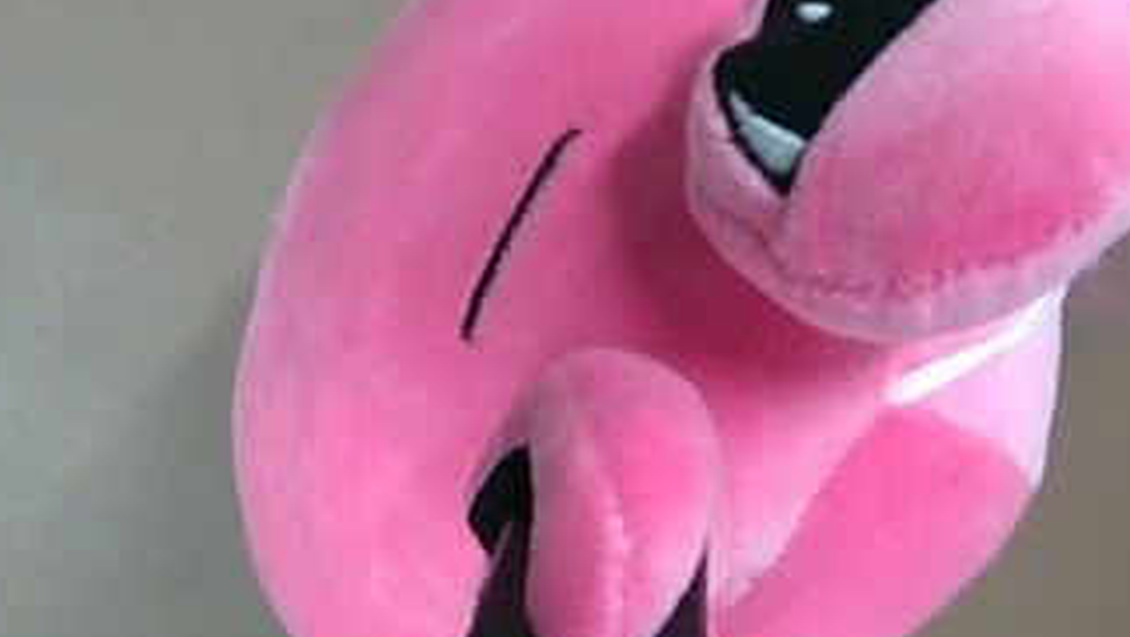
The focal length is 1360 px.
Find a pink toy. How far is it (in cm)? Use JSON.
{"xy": [697, 201], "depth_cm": 15.8}
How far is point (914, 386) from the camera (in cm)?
18.1
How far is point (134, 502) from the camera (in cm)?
46.3
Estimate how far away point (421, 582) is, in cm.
18.2
